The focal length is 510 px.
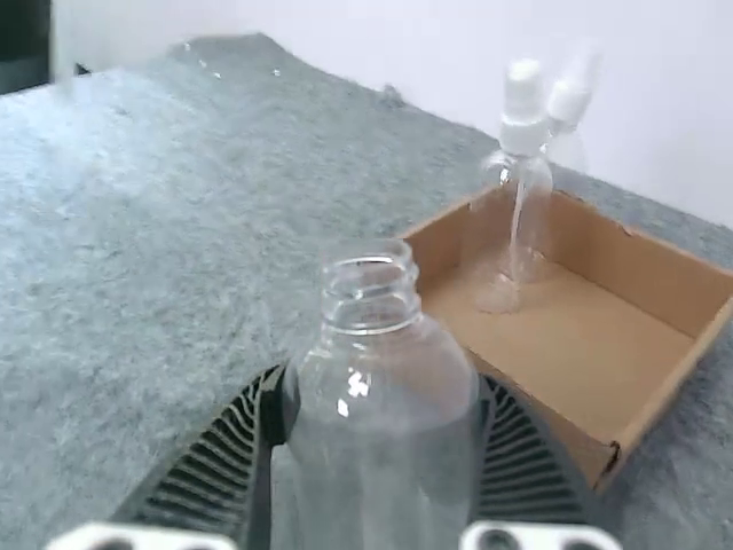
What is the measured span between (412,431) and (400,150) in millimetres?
453

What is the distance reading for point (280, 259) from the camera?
38.9 cm

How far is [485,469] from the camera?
3.66 inches

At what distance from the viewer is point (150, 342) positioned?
12.45 inches

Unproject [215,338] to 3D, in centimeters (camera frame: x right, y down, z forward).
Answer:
(-10.0, 3.9, 32.2)

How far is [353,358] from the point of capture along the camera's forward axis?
113 mm

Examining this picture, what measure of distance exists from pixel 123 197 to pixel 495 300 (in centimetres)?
32.0

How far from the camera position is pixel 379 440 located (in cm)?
11.2

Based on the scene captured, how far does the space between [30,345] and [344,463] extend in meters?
0.278

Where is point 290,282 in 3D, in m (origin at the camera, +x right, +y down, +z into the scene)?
(-0.062, 0.005, 0.369)

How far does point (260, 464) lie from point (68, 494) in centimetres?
20.4

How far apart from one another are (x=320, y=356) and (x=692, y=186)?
1.568 feet

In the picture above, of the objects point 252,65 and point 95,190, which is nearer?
point 95,190

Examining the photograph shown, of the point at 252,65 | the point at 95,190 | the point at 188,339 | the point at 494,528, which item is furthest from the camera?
the point at 252,65

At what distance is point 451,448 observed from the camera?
0.112 m

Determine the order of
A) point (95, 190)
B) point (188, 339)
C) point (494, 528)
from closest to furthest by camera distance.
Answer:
point (494, 528), point (188, 339), point (95, 190)

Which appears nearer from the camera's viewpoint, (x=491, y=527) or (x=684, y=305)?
(x=491, y=527)

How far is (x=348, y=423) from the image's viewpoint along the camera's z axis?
0.112 meters

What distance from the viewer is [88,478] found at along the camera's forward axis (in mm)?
251

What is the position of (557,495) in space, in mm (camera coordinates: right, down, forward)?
(29, 36, 84)

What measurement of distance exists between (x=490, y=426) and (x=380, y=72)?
23.85 inches

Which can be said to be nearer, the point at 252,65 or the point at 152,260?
the point at 152,260

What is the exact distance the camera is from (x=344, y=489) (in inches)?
4.62
